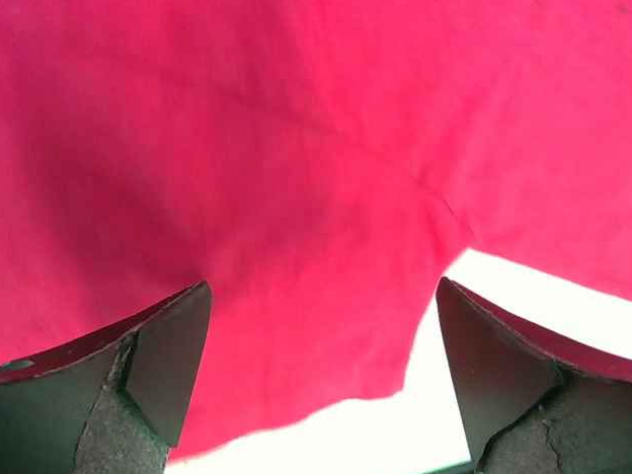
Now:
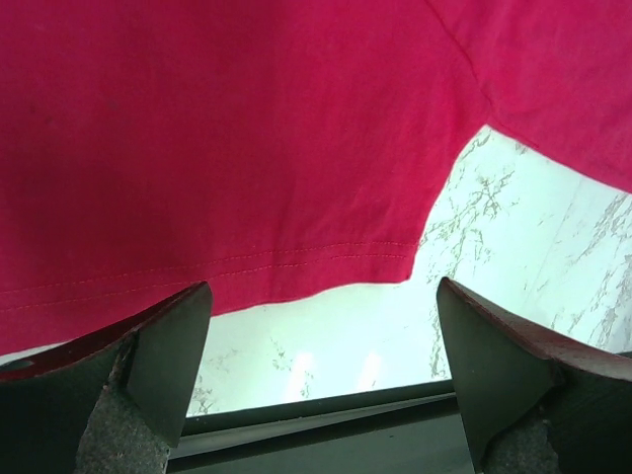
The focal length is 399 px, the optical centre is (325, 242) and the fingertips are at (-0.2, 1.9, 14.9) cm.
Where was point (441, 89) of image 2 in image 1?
[415, 226]
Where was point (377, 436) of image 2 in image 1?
out of view
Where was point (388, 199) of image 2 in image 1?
[373, 329]
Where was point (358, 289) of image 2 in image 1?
[348, 407]
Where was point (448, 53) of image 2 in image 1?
[418, 195]
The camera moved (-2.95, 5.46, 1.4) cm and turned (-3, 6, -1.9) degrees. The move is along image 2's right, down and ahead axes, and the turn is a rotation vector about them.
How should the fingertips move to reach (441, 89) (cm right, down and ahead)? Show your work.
Match in image 1: (415, 226)
Lens distortion: small
Corrected for the turn = (415, 226) rotated by (3, -6, 1.9) degrees = (373, 208)
Parallax in y = 208 − 89 = 119 px
Pixels from centre = 208 − 242 = -34 px
Depth = (focal length × move down − pixels from centre × move ahead) ÷ parallax = (399 × 5.46 − (-34) × 1.4) ÷ 119 = (2178.54 − (-47.6)) ÷ 119 = 2226.14 ÷ 119 = 18.7 cm
Right of the camera = (x − centre x) × depth ÷ focal length = (441 − 325) × 18.7 ÷ 399 = 5.4 cm
Down from the camera = (y − centre y) × depth ÷ focal length = (89 − 242) × 18.7 ÷ 399 = -7.2 cm
Offset = (right, down, depth) − fingertips = (5.4, -7.2, 18.7) − (-0.2, 1.9, 14.9) = (5.6, -9.1, 3.8) cm
Between the fingers? no
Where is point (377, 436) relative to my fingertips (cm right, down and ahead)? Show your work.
Match in image 1: out of view, so can't triangulate
Depth by eye ≈ 26.6 cm
Right of the camera = (x − centre x) × depth ÷ focal length = (377 − 325) × 26.6 ÷ 399 = 3.5 cm
Down from the camera = (y − centre y) × depth ÷ focal length = (436 − 242) × 26.6 ÷ 399 = 12.9 cm
Offset = (right, down, depth) − fingertips = (3.5, 12.9, 26.6) − (-0.2, 1.9, 14.9) = (3.7, 11.0, 11.7) cm
Between the fingers? no
